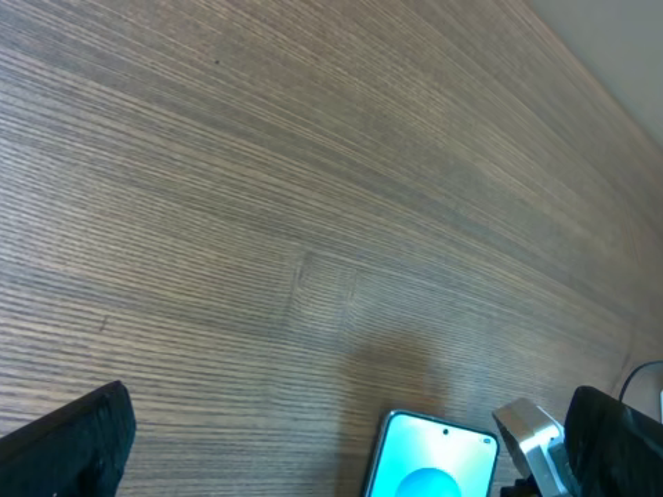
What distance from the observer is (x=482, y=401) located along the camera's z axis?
0.319 meters

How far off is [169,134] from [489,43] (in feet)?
0.899

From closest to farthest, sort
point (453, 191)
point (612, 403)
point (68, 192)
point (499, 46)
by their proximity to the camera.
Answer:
point (612, 403) < point (68, 192) < point (453, 191) < point (499, 46)

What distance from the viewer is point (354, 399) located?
0.257 metres

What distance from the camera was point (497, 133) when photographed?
353 millimetres

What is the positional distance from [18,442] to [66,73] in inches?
6.72

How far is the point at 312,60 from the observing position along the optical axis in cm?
26.0

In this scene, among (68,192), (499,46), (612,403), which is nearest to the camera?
(612,403)

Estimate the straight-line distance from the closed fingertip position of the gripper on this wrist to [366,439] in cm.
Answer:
18.3

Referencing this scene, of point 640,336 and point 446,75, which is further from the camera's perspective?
point 640,336

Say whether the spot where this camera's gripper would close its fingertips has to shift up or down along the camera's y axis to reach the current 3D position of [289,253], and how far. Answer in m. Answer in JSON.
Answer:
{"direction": "up", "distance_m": 0.031}

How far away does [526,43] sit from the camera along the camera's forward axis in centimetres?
38.6

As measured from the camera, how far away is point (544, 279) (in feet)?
1.228

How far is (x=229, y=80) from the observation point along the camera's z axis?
0.231 meters

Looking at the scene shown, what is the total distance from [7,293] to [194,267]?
7.0 centimetres

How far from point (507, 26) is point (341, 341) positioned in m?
0.304

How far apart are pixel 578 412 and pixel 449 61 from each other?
29.5cm

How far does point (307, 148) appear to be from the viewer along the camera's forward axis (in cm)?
25.3

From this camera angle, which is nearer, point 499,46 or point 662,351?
point 499,46

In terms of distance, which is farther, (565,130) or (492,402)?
(565,130)

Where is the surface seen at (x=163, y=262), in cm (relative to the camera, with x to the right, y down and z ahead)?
(-7.5, 0.7, 20.6)

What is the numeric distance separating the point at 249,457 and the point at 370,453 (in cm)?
7.7

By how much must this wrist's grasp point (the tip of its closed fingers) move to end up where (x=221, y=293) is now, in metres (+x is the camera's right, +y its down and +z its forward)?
(-0.057, -0.012, 0.125)

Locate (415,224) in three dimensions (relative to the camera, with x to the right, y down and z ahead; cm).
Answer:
(5.5, -1.6, 29.4)

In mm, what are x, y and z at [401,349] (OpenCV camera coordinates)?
(44, 64, 279)

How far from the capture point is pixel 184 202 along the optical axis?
0.213m

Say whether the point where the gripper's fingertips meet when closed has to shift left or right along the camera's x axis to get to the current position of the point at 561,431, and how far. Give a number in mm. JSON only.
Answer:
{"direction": "right", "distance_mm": 114}
